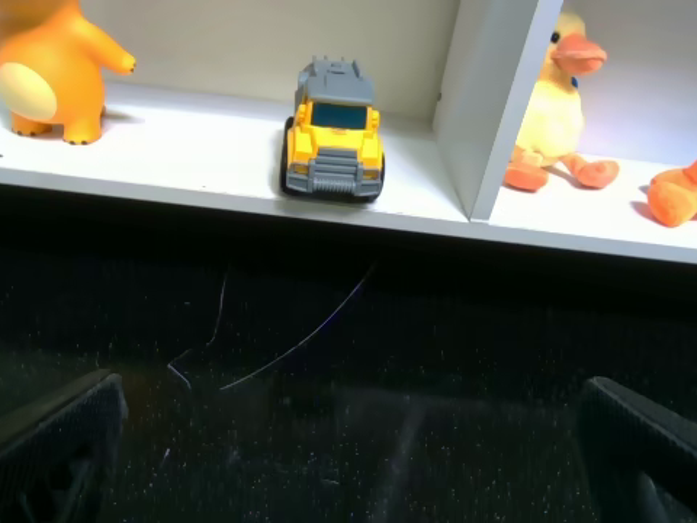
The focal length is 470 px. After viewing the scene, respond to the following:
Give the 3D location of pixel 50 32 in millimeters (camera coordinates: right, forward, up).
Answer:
(-185, 279, 142)

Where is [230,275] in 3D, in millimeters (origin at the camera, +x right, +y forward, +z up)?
(-94, 370, -11)

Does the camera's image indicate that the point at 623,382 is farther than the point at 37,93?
Yes

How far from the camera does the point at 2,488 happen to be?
2.48 inches

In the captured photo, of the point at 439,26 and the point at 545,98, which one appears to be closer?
the point at 545,98

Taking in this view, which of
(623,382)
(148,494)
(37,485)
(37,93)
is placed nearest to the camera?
(37,485)

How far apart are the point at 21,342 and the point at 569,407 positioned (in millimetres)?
351

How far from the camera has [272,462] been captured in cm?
24.4

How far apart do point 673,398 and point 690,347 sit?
2.78 inches

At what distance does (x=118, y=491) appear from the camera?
21.8 cm

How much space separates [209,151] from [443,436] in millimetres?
246

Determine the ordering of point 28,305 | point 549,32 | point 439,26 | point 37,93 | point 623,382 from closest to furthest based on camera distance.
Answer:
1. point 549,32
2. point 37,93
3. point 28,305
4. point 623,382
5. point 439,26

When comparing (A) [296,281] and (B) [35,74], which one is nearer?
(B) [35,74]

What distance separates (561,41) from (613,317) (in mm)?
218

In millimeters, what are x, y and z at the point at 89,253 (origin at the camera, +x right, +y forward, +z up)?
(-210, 368, 7)

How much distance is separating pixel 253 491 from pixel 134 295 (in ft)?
0.58

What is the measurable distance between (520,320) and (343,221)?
0.17 m

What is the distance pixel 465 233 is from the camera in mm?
300

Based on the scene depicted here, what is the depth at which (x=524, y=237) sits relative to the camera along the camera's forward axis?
30.2 centimetres

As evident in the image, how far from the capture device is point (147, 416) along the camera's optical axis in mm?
254

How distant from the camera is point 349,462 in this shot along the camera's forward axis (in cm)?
25.1

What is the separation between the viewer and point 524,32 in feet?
0.82

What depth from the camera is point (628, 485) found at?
0.08 meters
